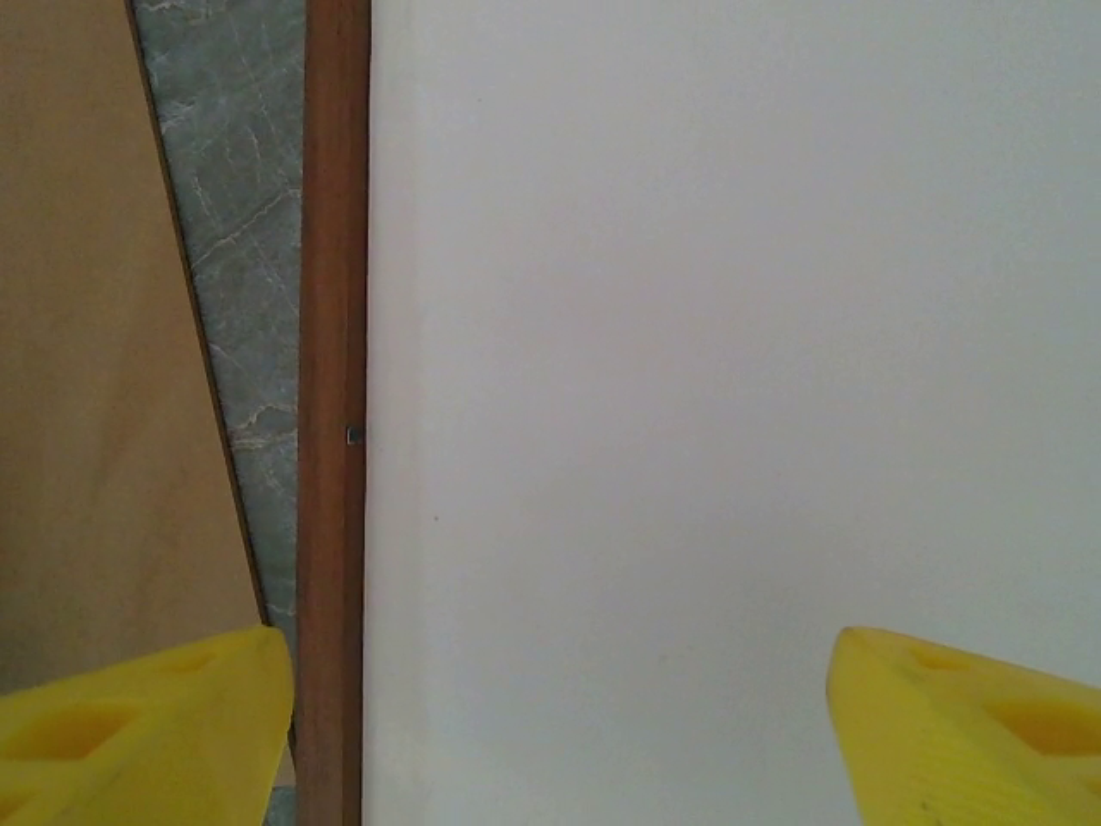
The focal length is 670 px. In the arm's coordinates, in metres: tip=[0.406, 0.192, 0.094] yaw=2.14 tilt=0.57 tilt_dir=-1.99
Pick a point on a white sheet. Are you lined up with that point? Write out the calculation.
White sheet: pixel (723, 345)
Spot straight below the gripper: (661, 557)
Gap right in the image ≈ 0.014 m
Gap up in the image ≈ 0.050 m
Image right, in the arm's axes = (cos(yaw), sin(yaw)) = (cos(2.14), sin(2.14)) = (-0.539, 0.842)
Image up, in the arm's axes = (-sin(yaw), cos(yaw)) = (-0.842, -0.539)
Move = gap right * image right + gap up * image up = 0.014 * (-0.539, 0.842) + 0.050 * (-0.842, -0.539) = (-0.050, -0.015) m
New position = tip + move = (0.406, 0.192) + (-0.050, -0.015) = (0.356, 0.177) m
Distance to move = sqrt((-0.050)^2 + (-0.015)^2) = 0.052 m
Lined up (within 0.02 m)? 0.052 >= 0.02, so no
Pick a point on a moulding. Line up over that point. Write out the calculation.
Moulding: pixel (331, 345)
Spot straight below the gripper: (661, 557)
Gap right in the image ≈ -0.083 m
Gap up in the image ≈ 0.053 m
Image right, in the arm's axes = (cos(yaw), sin(yaw)) = (cos(2.14), sin(2.14)) = (-0.539, 0.842)
Image up, in the arm's axes = (-sin(yaw), cos(yaw)) = (-0.842, -0.539)
Move = gap right * image right + gap up * image up = -0.083 * (-0.539, 0.842) + 0.053 * (-0.842, -0.539) = (0.000, -0.098) m
New position = tip + move = (0.406, 0.192) + (0.000, -0.098) = (0.406, 0.094) m
Distance to move = sqrt(0.000^2 + (-0.098)^2) = 0.098 m
Lined up before the move (within 0.02 m)? 0.098 >= 0.02, so no
